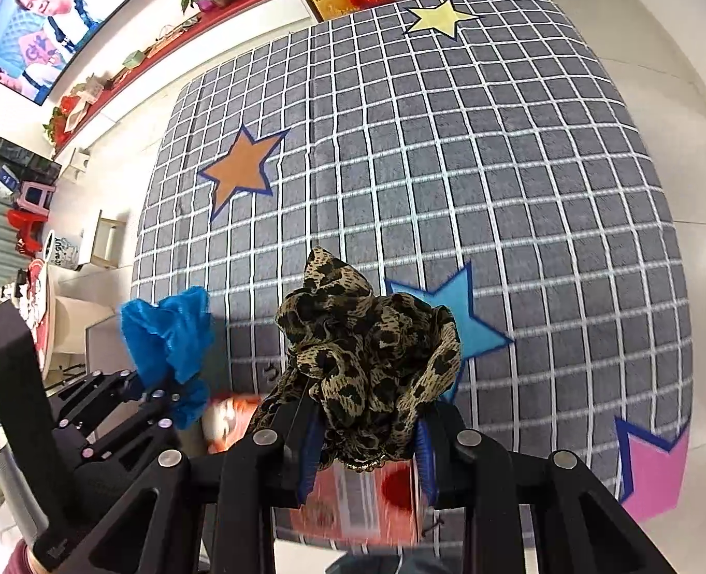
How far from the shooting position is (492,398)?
0.854 ft

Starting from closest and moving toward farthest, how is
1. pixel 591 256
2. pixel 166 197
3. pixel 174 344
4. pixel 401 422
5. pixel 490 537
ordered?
pixel 490 537 → pixel 401 422 → pixel 174 344 → pixel 591 256 → pixel 166 197

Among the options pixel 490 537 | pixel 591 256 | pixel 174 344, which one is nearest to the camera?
pixel 490 537

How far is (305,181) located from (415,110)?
156mm

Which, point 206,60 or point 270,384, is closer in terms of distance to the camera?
point 270,384

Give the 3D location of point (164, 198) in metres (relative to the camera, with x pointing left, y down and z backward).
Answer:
(0.308, -0.146, -0.442)

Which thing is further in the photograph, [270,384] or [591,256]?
[270,384]

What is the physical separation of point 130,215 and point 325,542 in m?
1.740

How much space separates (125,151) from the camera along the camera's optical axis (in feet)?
5.170

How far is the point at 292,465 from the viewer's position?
0.069 m

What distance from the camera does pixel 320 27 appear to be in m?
0.420

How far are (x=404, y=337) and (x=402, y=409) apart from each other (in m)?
0.025

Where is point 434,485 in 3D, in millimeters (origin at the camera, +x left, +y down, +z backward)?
(-19, 46, -63)

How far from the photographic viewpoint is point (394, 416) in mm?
95

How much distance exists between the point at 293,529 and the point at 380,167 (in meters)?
0.341

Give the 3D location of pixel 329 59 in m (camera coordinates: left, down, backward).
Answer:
(0.040, -0.348, -0.398)

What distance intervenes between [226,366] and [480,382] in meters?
0.283

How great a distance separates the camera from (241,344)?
355 mm

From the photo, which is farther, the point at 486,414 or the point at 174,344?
the point at 486,414

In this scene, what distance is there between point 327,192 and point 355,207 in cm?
4.2

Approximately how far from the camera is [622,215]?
0.235 metres

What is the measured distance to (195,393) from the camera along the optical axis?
7.61 inches

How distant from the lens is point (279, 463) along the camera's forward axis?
0.233 ft
